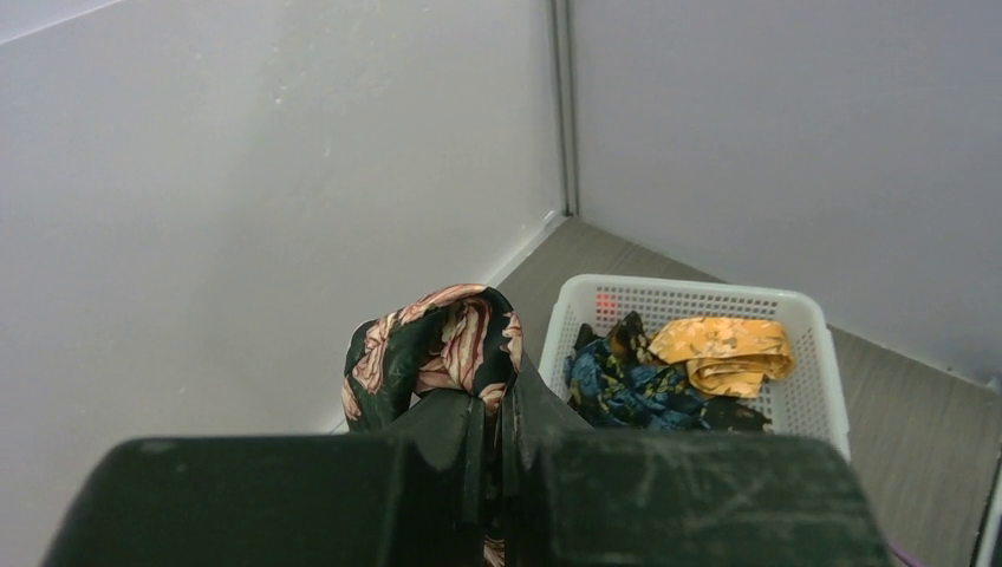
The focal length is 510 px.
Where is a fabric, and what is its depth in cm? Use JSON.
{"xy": [735, 353], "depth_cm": 68.5}
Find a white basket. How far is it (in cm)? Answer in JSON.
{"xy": [801, 402], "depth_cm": 64.5}
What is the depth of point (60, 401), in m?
0.48
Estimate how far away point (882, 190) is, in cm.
63.9
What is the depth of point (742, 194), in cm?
77.5
